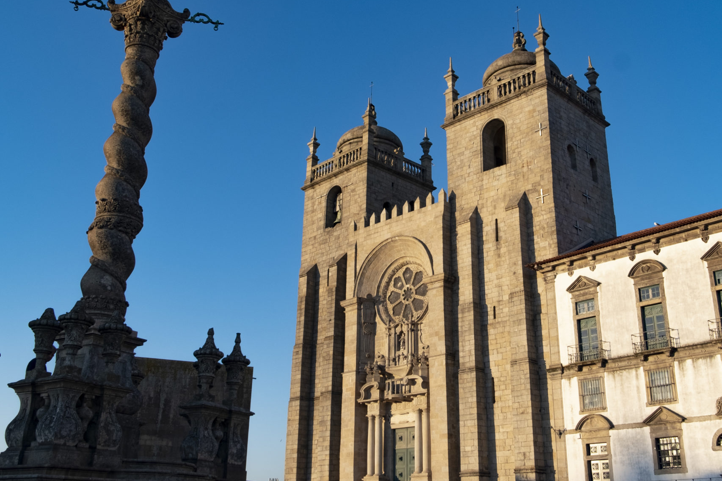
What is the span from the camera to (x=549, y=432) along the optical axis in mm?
28877

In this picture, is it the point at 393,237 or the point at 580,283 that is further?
the point at 393,237

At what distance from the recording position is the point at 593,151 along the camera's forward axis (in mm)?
35618

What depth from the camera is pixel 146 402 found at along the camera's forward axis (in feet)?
86.2

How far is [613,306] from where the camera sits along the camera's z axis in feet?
91.4

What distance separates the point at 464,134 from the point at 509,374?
12.4 m

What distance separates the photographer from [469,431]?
3069 centimetres

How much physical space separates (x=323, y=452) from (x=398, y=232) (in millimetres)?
11173

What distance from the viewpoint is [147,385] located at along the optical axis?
2641 cm

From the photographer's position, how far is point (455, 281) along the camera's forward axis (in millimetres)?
34472

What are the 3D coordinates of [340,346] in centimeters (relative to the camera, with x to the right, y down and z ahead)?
(-108, 540, 3846)

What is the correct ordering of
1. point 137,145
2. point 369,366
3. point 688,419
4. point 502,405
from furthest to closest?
1. point 369,366
2. point 502,405
3. point 688,419
4. point 137,145

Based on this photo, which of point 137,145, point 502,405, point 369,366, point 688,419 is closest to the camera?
point 137,145

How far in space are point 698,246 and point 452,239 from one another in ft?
38.6

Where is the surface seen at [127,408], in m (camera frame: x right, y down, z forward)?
(-5.51, 3.94, 17.77)

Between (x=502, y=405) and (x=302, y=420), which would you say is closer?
(x=502, y=405)

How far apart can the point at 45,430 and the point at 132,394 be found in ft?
9.14

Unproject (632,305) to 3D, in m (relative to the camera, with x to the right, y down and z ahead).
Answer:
(9.92, 2.34, 27.30)

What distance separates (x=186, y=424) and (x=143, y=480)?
1222 cm

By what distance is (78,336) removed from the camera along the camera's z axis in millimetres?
16034

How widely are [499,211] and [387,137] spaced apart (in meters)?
12.6

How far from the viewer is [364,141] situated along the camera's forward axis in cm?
4161

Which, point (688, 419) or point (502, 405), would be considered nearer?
point (688, 419)
